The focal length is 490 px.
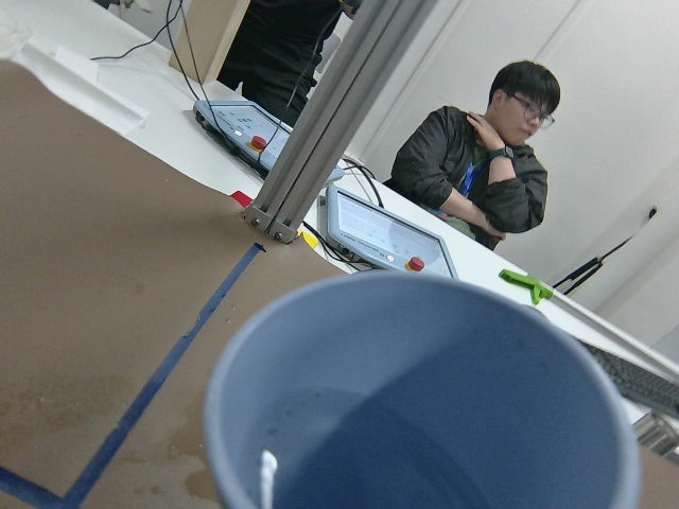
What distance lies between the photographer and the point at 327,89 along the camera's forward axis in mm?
511

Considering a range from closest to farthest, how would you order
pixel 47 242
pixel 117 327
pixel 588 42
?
1. pixel 117 327
2. pixel 47 242
3. pixel 588 42

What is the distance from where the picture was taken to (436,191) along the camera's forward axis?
146.0cm

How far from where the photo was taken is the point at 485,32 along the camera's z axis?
2188 millimetres

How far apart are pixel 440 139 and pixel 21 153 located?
4.122ft

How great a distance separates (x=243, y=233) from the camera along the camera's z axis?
57.7 cm

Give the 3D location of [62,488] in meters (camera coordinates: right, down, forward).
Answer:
(-0.161, 0.136, 0.282)

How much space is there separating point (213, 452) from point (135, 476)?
211 millimetres

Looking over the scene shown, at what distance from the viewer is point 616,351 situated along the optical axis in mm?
1212

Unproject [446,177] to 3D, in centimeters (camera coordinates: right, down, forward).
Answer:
(32.2, -23.0, 150.2)

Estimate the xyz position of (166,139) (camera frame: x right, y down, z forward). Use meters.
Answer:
(-0.314, -0.204, 0.880)

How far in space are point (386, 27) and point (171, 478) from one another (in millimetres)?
430

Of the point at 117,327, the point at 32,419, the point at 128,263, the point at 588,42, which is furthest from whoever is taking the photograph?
the point at 588,42

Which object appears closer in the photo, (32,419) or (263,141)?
(32,419)

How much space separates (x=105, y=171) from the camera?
0.539 metres

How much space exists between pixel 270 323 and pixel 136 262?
32.2 centimetres

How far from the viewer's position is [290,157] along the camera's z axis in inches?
21.66

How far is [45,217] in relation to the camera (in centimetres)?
44.0

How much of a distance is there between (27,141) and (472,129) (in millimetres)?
1312

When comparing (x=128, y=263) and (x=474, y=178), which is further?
(x=474, y=178)

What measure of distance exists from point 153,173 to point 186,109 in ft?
1.615

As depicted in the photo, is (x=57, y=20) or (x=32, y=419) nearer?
(x=32, y=419)

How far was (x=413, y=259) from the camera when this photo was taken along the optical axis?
0.908 meters
